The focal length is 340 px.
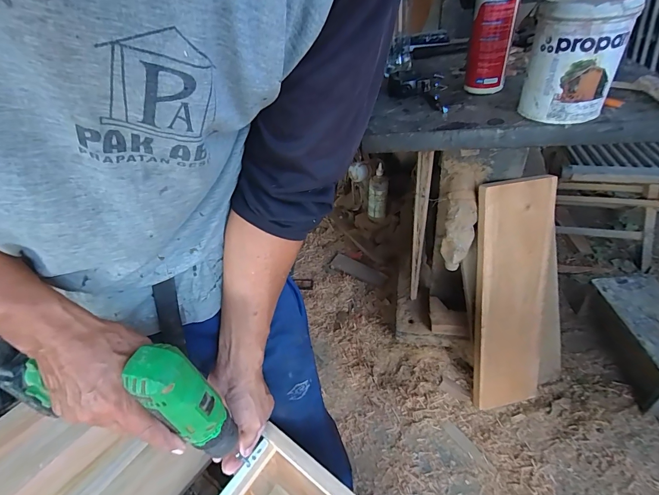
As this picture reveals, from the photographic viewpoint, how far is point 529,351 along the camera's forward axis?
0.977 m

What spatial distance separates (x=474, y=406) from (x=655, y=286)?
0.663 meters

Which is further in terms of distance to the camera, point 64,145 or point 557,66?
point 557,66

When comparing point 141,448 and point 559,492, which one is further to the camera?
point 559,492

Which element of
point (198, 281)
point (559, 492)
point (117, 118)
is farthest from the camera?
point (559, 492)

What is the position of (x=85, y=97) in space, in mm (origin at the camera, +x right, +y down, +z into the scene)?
(-128, -79, 174)

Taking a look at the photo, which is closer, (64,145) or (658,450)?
(64,145)

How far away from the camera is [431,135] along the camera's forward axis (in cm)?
53.7

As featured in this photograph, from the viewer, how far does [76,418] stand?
0.990ft

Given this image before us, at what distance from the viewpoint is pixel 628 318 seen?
40.17 inches

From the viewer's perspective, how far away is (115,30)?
0.513ft

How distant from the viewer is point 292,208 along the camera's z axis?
1.164ft

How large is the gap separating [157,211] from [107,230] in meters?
0.040

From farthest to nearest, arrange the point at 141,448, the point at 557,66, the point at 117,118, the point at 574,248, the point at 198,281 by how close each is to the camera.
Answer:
1. the point at 574,248
2. the point at 141,448
3. the point at 557,66
4. the point at 198,281
5. the point at 117,118

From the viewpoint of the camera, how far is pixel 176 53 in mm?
172

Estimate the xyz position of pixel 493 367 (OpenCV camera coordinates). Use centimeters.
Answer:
(44.5, 32.6, 96.2)

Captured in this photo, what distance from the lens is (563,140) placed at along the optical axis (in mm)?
512

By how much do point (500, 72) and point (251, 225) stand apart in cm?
55.2

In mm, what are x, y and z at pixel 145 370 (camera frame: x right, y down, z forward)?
(-157, 104, 293)

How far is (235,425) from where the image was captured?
403mm

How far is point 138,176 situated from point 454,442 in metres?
1.074

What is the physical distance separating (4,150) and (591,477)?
1.251m

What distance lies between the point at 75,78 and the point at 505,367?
107.7 cm
